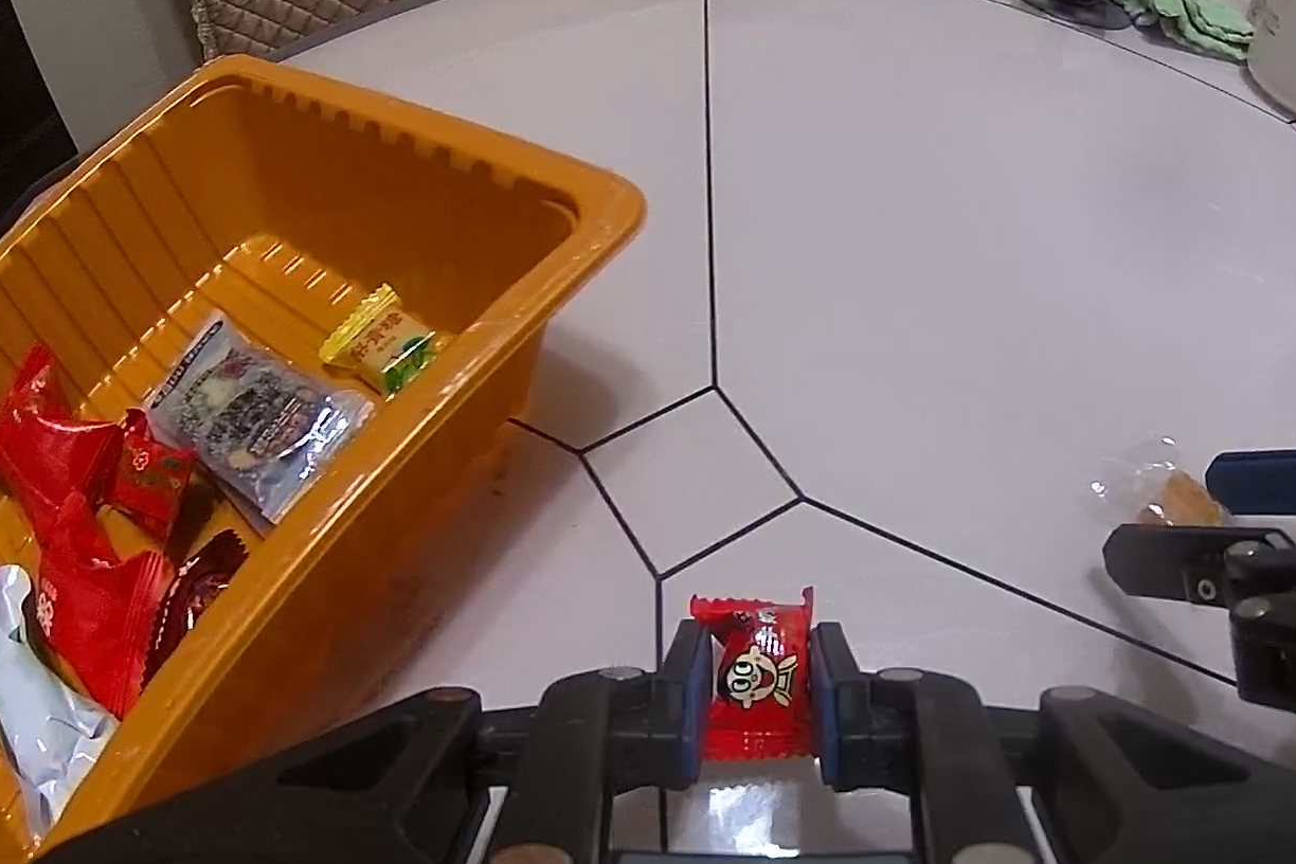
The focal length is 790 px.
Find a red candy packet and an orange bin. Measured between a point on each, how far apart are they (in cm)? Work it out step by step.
Red candy packet: pixel (758, 677), depth ≈ 14.1 cm
Orange bin: pixel (572, 200), depth ≈ 17.8 cm
Difference across the image ≈ 11.0 cm
Depth difference = 17.8 - 14.1 = 3.7 cm
Distance = √(difference across the image² + depth difference²) = √(11.0² + 3.7²) = 11.6 cm
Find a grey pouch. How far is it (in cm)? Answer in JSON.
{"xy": [254, 411], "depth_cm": 18.7}
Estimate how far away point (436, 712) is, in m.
0.087
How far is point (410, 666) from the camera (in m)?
0.180
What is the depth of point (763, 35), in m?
0.360
